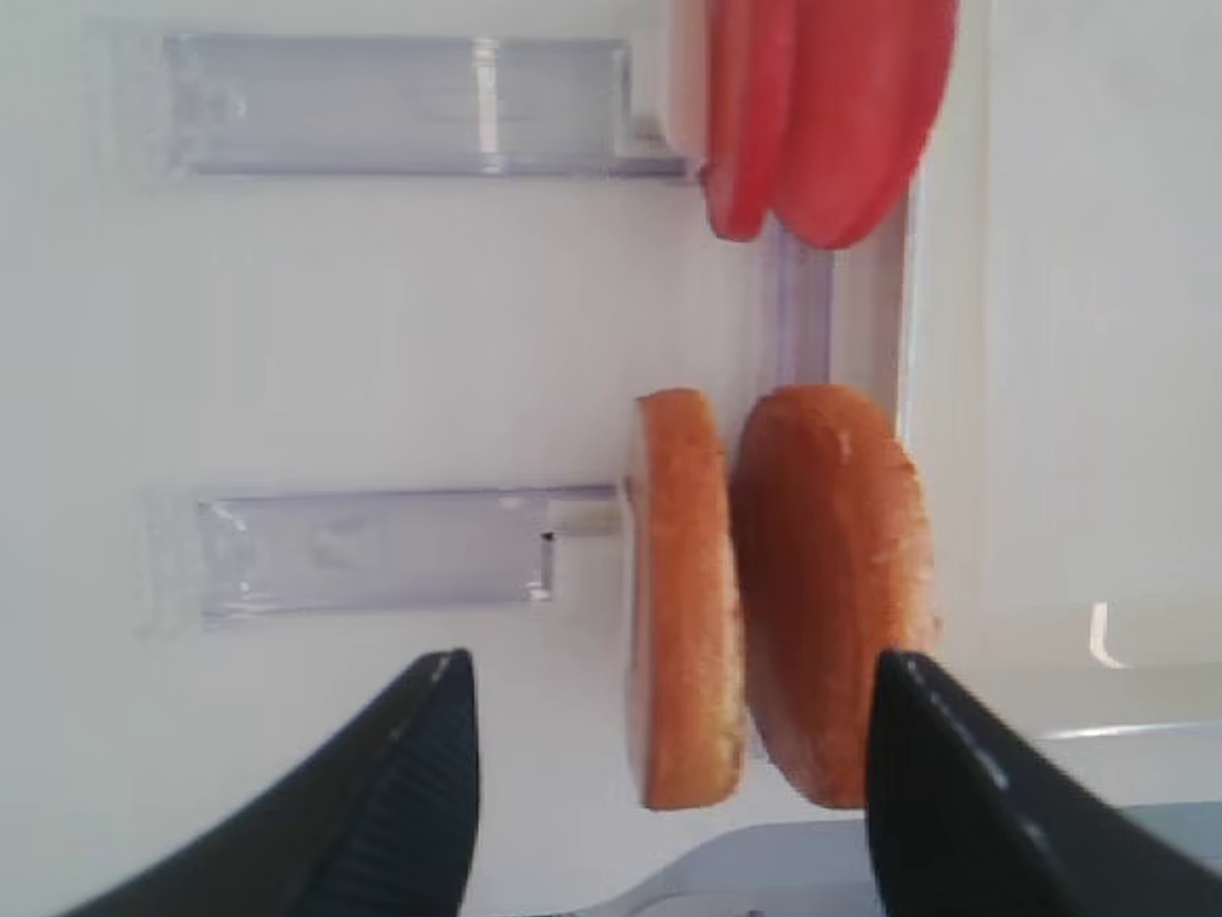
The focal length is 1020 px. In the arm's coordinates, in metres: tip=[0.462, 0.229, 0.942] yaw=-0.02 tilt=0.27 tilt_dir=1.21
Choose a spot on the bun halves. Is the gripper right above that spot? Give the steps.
Bun halves: at (776, 596)
Where the gripper would land: (634, 556)
Gap right in the picture ≈ 0.033 m
Gap up in the picture ≈ -0.016 m
Picture right, in the arm's axes = (cos(yaw), sin(yaw)) = (cos(-0.02), sin(-0.02)) = (1.000, -0.020)
Picture up, in the arm's axes = (-sin(yaw), cos(yaw)) = (0.020, 1.000)
Move = gap right × picture right + gap up × picture up = 0.033 × (1.000, -0.020) + (-0.016) × (0.020, 1.000) = (0.033, -0.017) m
Goal = tip + move = (0.462, 0.229) + (0.033, -0.017) = (0.495, 0.212) m
Length of the move = √(0.033² + (-0.017)²) = 0.037 m
Lined up (within 0.02 m)? 0.037 ≥ 0.02, so no
